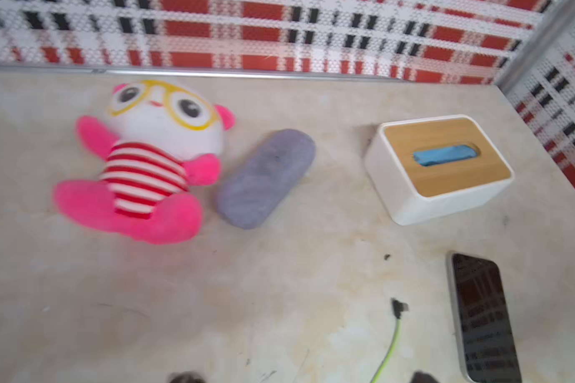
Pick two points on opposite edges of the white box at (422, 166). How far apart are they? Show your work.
Real size ~ 19.0 cm
Edges: (372, 180), (496, 147)
Apparent size = sqrt((496 - 372)**2 + (180 - 147)**2) = 128 px
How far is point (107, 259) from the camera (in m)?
0.29
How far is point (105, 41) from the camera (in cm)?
42.4
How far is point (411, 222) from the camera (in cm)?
38.2
